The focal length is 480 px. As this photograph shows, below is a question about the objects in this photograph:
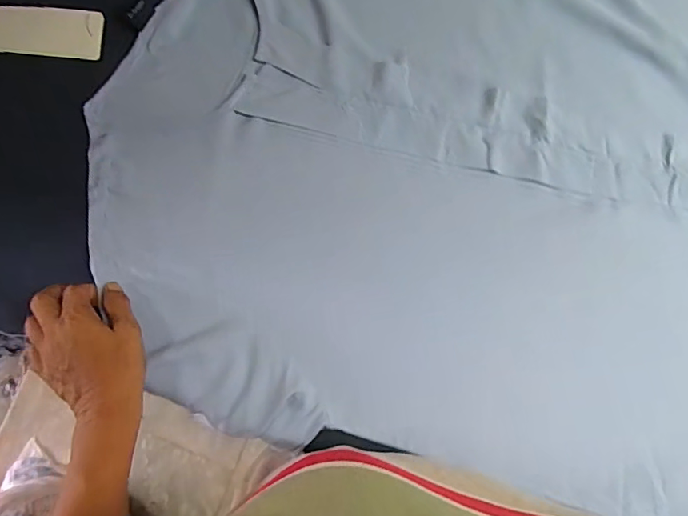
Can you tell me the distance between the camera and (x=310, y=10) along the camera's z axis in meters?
0.465

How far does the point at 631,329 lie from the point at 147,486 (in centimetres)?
115.4

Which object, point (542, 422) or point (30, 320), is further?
point (542, 422)

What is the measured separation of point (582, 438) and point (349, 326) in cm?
21.8

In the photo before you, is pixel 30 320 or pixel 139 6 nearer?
pixel 30 320

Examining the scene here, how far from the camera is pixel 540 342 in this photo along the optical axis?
433 mm

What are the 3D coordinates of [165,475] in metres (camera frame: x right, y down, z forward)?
(-0.454, 0.552, 1.168)

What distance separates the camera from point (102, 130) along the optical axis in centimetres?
44.2

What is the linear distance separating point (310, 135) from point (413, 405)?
25.9 cm

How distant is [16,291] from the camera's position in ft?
1.396

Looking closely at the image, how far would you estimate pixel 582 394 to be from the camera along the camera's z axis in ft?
1.375

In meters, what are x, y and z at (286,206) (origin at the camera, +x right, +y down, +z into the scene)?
(-0.053, -0.046, 0.430)

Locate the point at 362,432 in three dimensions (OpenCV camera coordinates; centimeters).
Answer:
(1.5, 14.6, 39.4)

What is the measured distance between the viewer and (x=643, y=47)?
45.8cm

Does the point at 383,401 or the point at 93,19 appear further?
the point at 93,19

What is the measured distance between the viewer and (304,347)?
40.9 cm

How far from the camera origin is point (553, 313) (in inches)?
17.19

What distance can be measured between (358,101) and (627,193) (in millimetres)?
254

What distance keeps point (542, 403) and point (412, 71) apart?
32.1 cm

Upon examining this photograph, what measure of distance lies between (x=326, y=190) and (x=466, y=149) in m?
0.133

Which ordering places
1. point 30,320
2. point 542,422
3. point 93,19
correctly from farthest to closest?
point 93,19 → point 542,422 → point 30,320

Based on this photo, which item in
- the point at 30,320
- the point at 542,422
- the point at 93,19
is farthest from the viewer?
the point at 93,19

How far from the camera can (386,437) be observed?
397mm
